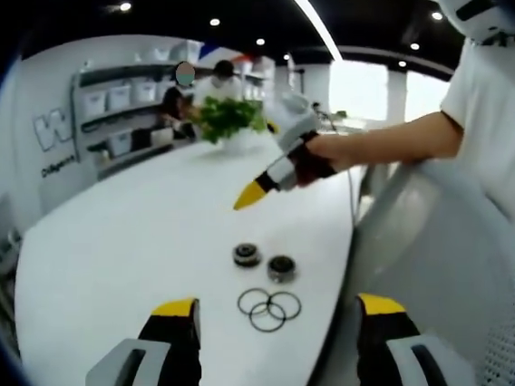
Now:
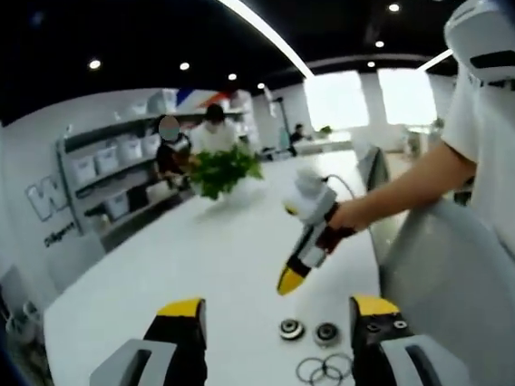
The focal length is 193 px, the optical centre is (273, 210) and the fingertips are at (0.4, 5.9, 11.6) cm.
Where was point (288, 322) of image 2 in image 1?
[246, 246]
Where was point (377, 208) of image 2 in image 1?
[360, 151]
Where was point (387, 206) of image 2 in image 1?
[371, 152]
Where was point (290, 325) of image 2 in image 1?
[246, 249]
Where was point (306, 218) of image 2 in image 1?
[283, 134]
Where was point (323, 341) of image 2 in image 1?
[275, 273]
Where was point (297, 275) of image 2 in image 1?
[260, 188]
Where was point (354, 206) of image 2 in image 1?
[337, 139]
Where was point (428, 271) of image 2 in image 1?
[405, 229]
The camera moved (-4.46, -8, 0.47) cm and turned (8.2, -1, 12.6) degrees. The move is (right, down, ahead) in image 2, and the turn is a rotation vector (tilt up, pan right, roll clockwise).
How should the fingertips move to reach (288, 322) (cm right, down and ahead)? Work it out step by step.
Match in image 1: (246, 246)
Lens distortion: too large to triangulate
Depth by eye ≈ 27.8 cm
Right of the camera ≈ 2.6 cm
Down from the camera ≈ 18.3 cm
Offset = (right, down, depth) - fingertips = (2.6, 18.3, 27.8) - (0.4, 5.9, 11.6) = (2.2, 12.4, 16.2) cm
Is that point where the fingertips would close? no
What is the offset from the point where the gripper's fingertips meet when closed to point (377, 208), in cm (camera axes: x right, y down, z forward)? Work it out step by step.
Match in image 1: (360, 151)
Lens distortion: too large to triangulate
Depth by eye ≈ 28.3 cm
Right of the camera ≈ 17.1 cm
Down from the camera ≈ -0.2 cm
Offset = (right, down, depth) - fingertips = (17.1, -0.2, 28.3) - (0.4, 5.9, 11.6) = (16.7, -6.1, 16.7) cm
Is that point where the fingertips would close? no
